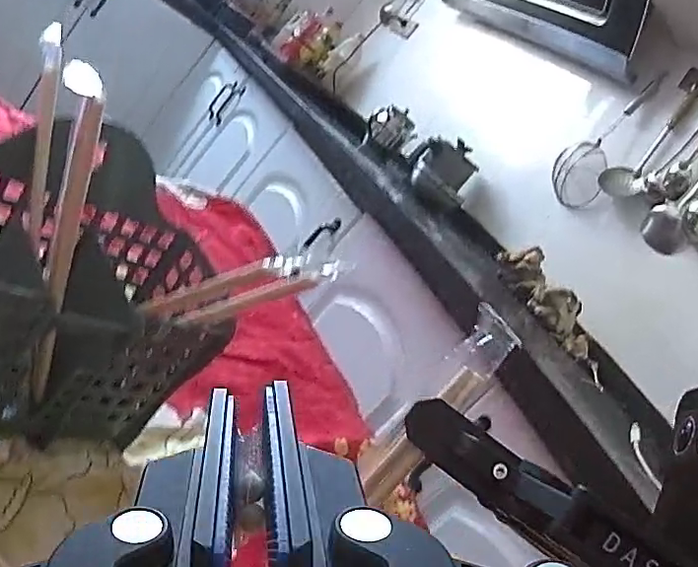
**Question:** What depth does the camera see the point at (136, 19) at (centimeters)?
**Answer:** 171 cm.

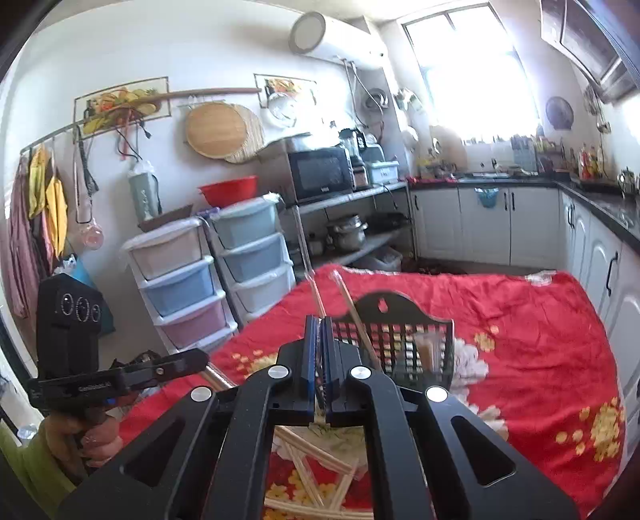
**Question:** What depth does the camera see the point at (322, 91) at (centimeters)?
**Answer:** 166 cm.

